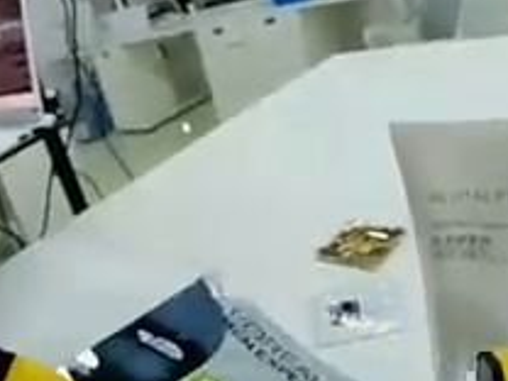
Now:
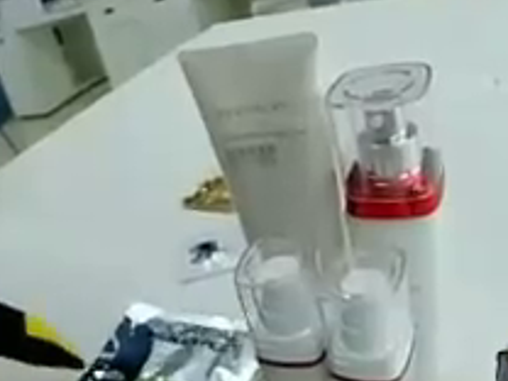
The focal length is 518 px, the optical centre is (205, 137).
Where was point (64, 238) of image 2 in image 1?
[187, 280]
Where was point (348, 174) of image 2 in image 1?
out of view
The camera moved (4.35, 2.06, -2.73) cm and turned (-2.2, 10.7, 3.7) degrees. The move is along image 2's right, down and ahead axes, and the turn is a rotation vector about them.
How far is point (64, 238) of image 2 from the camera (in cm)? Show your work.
In image 1: (187, 280)
Lens distortion: too large to triangulate
Estimated depth ≈ 50.5 cm
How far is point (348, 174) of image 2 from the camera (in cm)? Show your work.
In image 1: out of view, so can't triangulate
Estimated depth ≈ 19.8 cm
